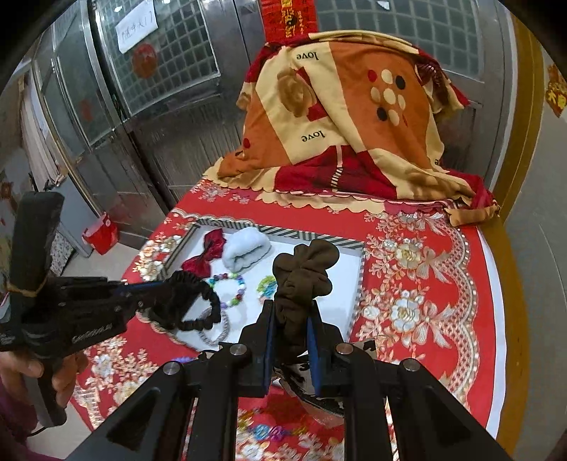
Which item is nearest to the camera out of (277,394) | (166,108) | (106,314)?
(106,314)

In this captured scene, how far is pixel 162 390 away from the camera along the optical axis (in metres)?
0.050

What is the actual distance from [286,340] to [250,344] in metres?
0.035

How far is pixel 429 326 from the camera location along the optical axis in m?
0.248

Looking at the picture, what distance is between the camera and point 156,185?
116.5 centimetres

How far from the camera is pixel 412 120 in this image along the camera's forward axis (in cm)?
38.7

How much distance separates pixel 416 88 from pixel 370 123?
169 millimetres

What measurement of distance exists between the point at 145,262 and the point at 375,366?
50.4 centimetres

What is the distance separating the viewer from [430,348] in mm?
229

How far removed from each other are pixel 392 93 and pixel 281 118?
0.283m

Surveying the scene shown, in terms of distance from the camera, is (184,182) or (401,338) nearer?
(401,338)

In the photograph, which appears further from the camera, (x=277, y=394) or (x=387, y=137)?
(x=387, y=137)

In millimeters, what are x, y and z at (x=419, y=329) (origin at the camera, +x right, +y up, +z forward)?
(186, -109, 250)

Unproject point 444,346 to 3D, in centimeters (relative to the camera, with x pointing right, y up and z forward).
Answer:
(22.1, -13.2, 22.4)

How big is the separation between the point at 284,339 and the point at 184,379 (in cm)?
6.3

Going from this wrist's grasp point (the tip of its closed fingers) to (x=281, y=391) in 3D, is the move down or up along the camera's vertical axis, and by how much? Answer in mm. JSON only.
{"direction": "down", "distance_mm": 141}

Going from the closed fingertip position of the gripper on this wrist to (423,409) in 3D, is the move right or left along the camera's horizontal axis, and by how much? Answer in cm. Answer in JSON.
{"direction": "right", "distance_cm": 4.0}

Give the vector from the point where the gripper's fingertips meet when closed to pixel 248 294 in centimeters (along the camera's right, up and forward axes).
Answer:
(-6.0, -3.0, 20.5)

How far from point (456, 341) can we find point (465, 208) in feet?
0.975

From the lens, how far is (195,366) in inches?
2.72

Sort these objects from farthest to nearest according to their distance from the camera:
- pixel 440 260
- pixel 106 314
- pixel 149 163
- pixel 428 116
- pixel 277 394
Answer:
pixel 149 163 → pixel 428 116 → pixel 440 260 → pixel 277 394 → pixel 106 314

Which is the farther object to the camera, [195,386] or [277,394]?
[277,394]

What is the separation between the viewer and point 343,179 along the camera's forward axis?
44.6 centimetres

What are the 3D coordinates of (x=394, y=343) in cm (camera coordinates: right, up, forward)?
(14.5, -12.3, 24.9)

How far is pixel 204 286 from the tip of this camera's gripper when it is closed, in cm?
11.1

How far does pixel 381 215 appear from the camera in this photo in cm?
39.9

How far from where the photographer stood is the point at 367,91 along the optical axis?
389 millimetres
